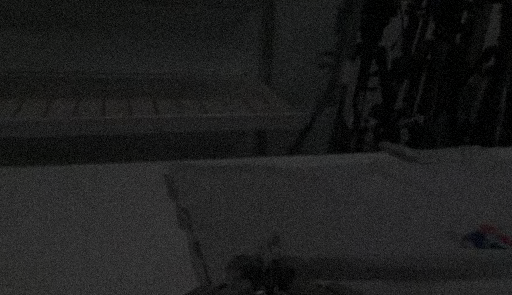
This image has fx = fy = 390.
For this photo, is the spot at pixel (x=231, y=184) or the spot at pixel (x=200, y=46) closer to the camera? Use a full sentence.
Depth-wise, of the spot at pixel (x=231, y=184) and the spot at pixel (x=200, y=46), the nearer is the spot at pixel (x=231, y=184).

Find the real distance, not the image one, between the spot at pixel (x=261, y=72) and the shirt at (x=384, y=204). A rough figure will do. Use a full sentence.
From the spot at pixel (x=261, y=72) to the shirt at (x=384, y=204) it is 888 mm.

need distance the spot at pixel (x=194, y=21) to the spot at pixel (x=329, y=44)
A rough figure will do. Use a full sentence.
The actual distance between the spot at pixel (x=194, y=21) and the spot at pixel (x=329, y=44) is close to 460 mm.

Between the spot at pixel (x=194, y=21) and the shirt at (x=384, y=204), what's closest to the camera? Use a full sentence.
Depth-wise, of the spot at pixel (x=194, y=21) and the shirt at (x=384, y=204), the nearer is the shirt at (x=384, y=204).

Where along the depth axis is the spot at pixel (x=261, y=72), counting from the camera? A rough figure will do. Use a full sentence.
The spot at pixel (x=261, y=72) has a depth from the camera of 1279 mm.

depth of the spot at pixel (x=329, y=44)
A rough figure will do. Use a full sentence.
The camera sees the spot at pixel (x=329, y=44) at a depth of 912 mm.

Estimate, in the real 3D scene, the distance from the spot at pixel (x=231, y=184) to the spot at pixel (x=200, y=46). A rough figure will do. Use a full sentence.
The vector from the spot at pixel (x=231, y=184) to the spot at pixel (x=200, y=46) has a length of 837 mm.

